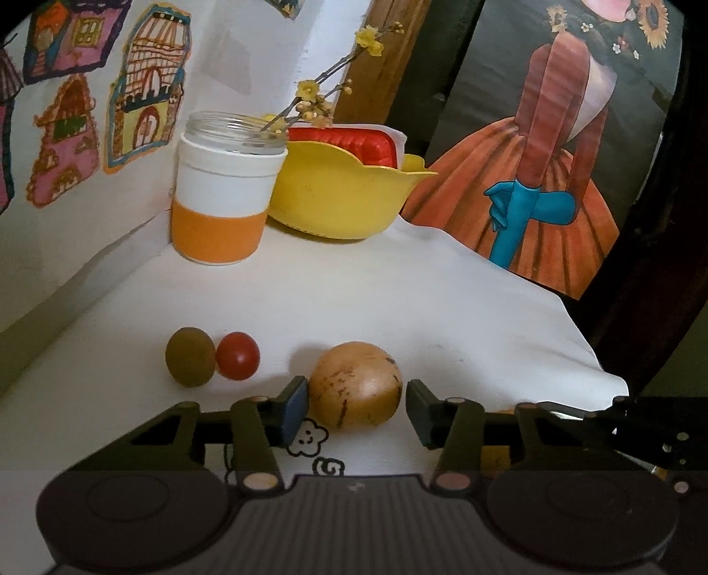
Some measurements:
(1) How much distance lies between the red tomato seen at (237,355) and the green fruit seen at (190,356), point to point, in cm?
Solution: Looks like 2.4 centimetres.
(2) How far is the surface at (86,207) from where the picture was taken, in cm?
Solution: It's 12.2 centimetres away.
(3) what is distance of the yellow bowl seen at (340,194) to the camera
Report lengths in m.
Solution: Somewhere near 0.276 metres.
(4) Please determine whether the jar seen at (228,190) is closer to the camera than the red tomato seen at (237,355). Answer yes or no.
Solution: No
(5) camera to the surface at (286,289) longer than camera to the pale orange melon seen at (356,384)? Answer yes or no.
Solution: Yes
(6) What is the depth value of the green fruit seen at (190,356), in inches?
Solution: It's about 5.5 inches away.
